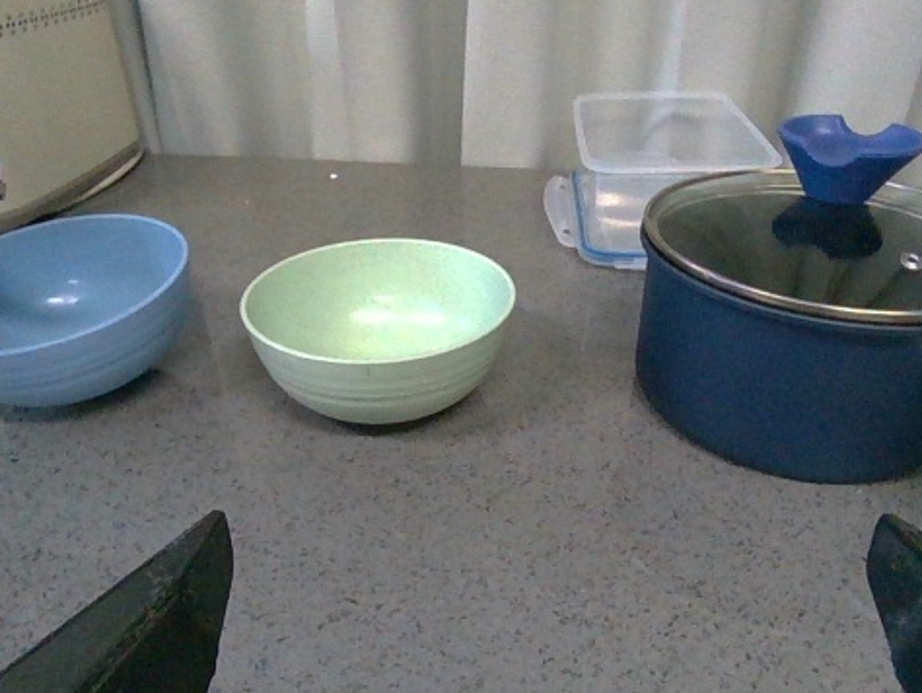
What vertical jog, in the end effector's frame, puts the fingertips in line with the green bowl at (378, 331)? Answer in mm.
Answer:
Move the gripper 135 mm down.
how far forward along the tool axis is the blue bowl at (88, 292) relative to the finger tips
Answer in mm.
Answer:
Around 329 mm forward.
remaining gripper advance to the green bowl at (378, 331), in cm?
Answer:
About 30.8 cm along the axis.
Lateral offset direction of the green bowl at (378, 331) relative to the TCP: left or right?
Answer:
For the green bowl at (378, 331), it's left.
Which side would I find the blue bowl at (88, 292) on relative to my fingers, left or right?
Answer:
Left, as far as I can tell.
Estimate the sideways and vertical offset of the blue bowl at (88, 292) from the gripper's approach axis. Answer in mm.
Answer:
Move 231 mm left and 120 mm down.
